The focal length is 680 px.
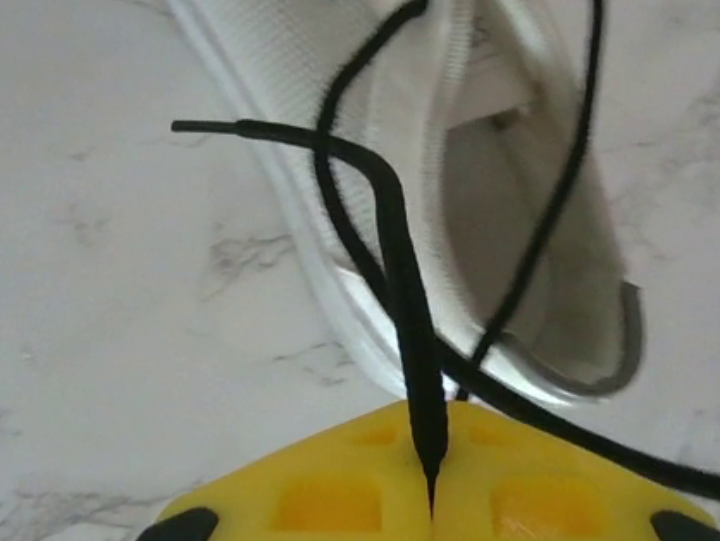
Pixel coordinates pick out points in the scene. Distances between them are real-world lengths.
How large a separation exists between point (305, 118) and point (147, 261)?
6.7 cm

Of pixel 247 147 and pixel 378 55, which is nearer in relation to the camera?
pixel 378 55

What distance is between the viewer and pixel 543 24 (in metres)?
0.144

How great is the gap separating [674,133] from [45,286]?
0.755 ft

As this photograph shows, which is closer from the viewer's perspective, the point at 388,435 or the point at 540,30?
the point at 388,435

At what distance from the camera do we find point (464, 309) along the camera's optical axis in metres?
0.153

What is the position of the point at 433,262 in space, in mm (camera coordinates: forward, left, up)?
(153, -17, 2)

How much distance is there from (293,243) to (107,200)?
0.178 ft

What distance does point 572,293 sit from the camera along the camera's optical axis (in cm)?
17.1

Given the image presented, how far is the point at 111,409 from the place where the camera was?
0.199 meters

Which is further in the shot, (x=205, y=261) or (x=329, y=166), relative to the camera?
(x=205, y=261)

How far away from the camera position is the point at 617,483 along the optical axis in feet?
0.223

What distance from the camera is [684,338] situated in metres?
0.265

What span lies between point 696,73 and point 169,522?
0.271 m

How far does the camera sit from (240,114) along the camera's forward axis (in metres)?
0.198

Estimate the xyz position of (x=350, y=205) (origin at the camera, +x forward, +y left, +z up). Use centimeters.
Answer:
(16.5, 0.2, 1.6)

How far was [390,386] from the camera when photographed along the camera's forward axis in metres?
0.218

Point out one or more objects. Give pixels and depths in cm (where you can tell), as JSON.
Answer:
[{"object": "thin black lace", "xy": [398, 274]}, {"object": "white sneaker", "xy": [273, 7], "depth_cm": 16.2}]
